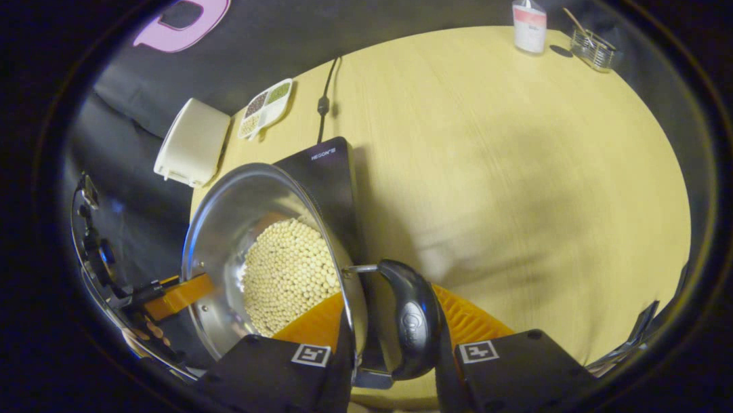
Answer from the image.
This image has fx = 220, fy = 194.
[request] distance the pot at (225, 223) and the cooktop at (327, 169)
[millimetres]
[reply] 155 millimetres
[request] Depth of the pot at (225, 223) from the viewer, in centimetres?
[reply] 23.6 centimetres
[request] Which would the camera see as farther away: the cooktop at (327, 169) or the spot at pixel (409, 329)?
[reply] The cooktop at (327, 169)
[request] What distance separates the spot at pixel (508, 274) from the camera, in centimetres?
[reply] 19.2 centimetres
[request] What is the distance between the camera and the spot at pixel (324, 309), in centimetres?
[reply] 11.2 centimetres
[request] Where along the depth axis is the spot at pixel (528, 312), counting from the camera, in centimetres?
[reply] 16.9 centimetres
